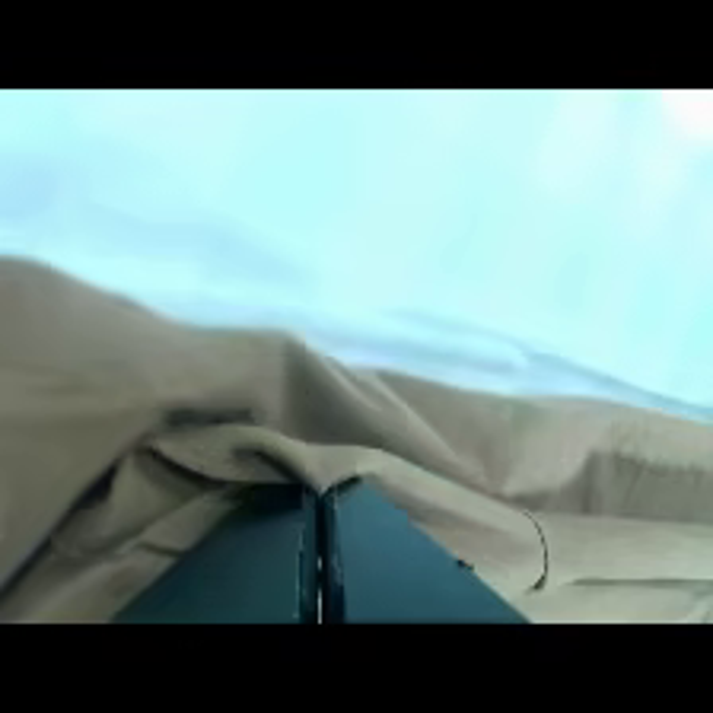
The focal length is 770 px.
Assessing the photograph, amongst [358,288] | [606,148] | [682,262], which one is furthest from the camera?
[682,262]

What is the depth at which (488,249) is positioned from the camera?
273mm

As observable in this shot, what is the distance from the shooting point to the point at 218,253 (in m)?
0.198

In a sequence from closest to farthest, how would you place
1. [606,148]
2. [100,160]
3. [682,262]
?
[100,160] → [606,148] → [682,262]

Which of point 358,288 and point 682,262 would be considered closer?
point 358,288

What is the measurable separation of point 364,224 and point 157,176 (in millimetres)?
70

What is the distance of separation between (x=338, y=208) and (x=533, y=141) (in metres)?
0.090

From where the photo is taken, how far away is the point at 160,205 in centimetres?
18.3

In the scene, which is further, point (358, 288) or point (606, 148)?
point (606, 148)

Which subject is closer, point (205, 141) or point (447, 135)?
point (205, 141)

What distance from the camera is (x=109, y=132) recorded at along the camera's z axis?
0.169 metres

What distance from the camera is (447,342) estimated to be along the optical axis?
0.274m

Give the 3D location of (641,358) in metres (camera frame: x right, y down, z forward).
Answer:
(0.156, -0.005, 0.386)

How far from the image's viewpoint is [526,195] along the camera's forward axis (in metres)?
0.276

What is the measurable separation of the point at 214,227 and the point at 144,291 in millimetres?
24

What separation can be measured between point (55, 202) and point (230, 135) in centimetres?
4.7

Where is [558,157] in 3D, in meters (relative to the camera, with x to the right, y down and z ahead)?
(0.083, -0.078, 0.281)

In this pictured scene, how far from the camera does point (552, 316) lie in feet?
1.039

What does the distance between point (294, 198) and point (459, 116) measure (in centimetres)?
6.8

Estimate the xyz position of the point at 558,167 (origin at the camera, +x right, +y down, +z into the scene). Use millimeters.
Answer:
(84, -75, 283)

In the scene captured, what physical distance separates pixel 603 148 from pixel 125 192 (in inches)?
7.93

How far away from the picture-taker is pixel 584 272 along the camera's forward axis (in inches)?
12.66

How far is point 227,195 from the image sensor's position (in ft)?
0.637
